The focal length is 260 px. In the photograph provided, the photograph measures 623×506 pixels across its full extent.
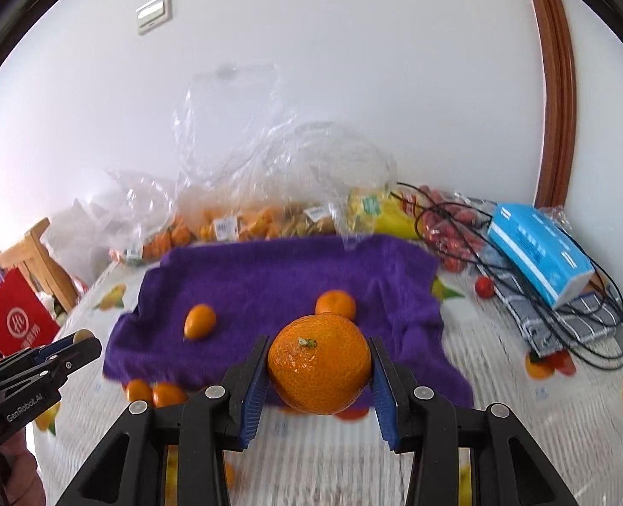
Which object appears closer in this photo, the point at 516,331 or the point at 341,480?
the point at 341,480

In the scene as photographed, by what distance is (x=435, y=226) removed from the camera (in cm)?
34.7

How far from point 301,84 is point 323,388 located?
0.469m

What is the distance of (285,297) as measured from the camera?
31.3 cm

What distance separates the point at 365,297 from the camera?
0.295m

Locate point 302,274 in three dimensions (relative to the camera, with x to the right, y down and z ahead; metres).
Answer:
(-0.012, 0.029, 0.347)

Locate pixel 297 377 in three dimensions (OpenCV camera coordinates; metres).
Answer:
(-0.005, 0.045, 0.088)

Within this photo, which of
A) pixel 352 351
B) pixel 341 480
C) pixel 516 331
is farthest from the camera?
pixel 516 331

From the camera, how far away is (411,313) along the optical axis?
0.221 meters

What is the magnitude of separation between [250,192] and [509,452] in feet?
1.305

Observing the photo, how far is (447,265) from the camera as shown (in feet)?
1.037

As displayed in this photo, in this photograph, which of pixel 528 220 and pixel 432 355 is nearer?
pixel 432 355

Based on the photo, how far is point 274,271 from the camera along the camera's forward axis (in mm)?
360

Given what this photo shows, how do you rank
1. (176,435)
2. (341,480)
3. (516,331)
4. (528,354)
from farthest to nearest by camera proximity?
1. (516,331)
2. (528,354)
3. (341,480)
4. (176,435)

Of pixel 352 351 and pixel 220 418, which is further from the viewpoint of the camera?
pixel 352 351

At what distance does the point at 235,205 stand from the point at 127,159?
371mm

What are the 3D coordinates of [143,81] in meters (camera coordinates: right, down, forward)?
(-0.358, -0.376, 0.390)

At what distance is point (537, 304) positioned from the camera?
0.222 metres

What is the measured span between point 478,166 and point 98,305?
76.6 cm

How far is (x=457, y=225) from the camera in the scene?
336 millimetres

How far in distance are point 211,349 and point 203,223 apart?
0.260 m

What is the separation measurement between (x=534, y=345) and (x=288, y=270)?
1.044ft

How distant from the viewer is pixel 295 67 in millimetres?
381
